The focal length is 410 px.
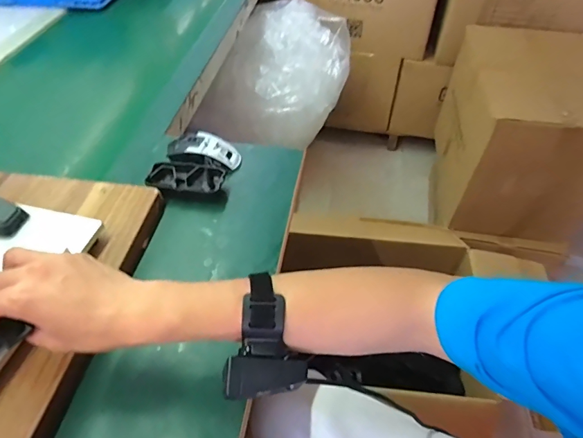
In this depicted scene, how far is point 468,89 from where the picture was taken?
1.188 metres

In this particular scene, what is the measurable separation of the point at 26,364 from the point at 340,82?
1.071 m

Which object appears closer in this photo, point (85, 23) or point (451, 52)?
point (85, 23)

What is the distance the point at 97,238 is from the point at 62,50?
36.94 inches

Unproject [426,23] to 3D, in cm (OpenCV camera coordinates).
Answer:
(46.4, -67.4, 140.3)

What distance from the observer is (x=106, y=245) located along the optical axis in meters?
0.513

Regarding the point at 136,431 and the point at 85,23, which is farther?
the point at 85,23

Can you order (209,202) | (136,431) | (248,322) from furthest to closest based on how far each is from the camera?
(209,202) > (136,431) > (248,322)

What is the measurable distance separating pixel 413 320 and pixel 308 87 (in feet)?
3.101

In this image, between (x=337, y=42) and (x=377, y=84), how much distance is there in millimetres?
479

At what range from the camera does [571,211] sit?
3.999 feet

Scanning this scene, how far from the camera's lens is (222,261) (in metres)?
0.533

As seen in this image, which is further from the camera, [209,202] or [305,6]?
[305,6]

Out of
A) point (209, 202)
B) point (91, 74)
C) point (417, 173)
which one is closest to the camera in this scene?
point (209, 202)

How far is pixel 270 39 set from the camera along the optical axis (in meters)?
1.214

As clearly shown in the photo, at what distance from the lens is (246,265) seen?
0.537m

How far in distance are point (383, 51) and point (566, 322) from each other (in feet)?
4.727

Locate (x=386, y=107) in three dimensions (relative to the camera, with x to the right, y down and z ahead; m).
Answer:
(0.398, -0.467, 1.703)

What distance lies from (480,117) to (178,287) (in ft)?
3.251

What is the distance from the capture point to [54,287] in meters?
0.329

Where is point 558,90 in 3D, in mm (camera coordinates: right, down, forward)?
(688, -331, 1051)

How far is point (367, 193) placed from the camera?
1.997 m

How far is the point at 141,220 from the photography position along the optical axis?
53.8 cm
